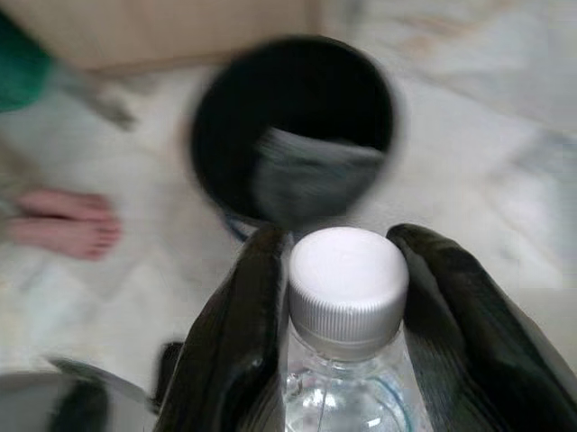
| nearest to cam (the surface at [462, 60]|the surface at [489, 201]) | surface at [489, 201] |
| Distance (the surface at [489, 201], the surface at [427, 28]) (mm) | 436 |
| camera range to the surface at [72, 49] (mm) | 780 |
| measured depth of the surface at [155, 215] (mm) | 822 |
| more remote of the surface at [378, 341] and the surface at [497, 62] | surface at [497, 62] |
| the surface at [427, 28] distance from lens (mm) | 855 |
